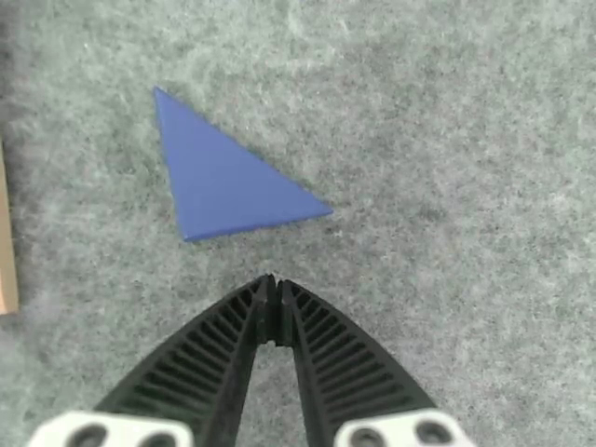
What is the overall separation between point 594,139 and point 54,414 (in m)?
0.21

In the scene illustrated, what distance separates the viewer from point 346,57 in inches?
5.81

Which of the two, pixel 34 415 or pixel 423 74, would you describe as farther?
pixel 423 74

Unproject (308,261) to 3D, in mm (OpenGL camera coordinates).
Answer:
(5, -14, -140)

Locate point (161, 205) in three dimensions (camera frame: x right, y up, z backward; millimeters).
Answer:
(-42, 4, -134)

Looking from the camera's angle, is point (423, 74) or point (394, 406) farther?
point (423, 74)

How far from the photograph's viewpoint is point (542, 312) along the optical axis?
6.02 inches

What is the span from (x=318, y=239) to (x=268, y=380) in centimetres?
4.8

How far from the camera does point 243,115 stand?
14.0 cm

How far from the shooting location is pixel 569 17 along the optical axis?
164 millimetres

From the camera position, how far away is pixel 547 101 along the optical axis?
0.16 metres

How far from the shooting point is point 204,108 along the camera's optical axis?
138 mm

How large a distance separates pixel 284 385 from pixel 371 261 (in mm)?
49

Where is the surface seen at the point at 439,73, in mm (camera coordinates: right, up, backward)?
(53, 53, -153)

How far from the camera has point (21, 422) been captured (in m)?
0.12

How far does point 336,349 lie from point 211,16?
11.3 cm

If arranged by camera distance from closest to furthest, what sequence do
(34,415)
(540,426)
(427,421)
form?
1. (427,421)
2. (34,415)
3. (540,426)

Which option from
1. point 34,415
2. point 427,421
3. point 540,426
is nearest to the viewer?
point 427,421

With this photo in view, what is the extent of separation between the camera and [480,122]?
0.507ft

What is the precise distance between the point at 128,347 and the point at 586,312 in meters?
0.16

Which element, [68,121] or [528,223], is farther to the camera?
[528,223]

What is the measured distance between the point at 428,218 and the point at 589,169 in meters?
0.07

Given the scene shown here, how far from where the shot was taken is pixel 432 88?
0.15 meters
